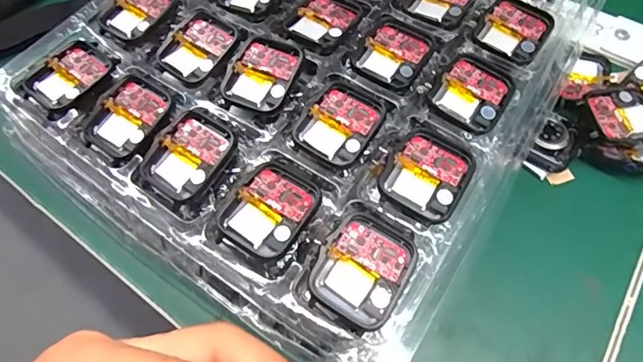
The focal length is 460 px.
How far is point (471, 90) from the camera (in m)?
0.241
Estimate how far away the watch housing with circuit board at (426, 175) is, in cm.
22.2
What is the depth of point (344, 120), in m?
0.232
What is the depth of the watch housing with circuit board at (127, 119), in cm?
24.0
